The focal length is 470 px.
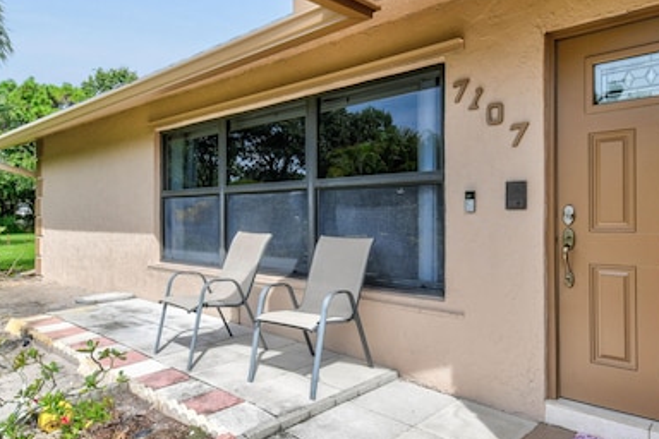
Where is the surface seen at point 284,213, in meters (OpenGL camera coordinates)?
(-0.42, 0.06, -4.51)

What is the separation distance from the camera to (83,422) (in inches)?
93.7

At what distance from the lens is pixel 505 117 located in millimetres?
2789

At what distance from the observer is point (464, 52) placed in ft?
9.82

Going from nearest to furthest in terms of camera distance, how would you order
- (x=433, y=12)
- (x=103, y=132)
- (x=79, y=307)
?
(x=433, y=12), (x=79, y=307), (x=103, y=132)

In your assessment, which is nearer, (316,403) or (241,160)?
(316,403)

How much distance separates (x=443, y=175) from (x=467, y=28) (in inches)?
38.0

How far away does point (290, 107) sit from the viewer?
440 cm

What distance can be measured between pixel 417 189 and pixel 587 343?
1482 mm

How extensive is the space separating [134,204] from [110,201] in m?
0.78

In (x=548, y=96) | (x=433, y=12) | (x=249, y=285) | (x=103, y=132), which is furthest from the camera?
(x=103, y=132)

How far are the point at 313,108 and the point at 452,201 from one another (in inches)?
65.3

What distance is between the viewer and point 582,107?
2.57 metres

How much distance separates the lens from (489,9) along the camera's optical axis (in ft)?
9.40

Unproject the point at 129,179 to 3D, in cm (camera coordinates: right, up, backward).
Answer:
(-277, 57, -672)

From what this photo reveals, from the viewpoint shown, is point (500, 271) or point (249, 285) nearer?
point (500, 271)

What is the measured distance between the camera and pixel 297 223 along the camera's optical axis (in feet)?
14.4

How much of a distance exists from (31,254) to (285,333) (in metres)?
12.1

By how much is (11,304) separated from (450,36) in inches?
274

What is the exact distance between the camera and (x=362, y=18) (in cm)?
303

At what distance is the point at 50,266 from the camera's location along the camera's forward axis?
30.0 ft

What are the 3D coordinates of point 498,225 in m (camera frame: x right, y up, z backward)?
(1.04, -0.04, -2.84)
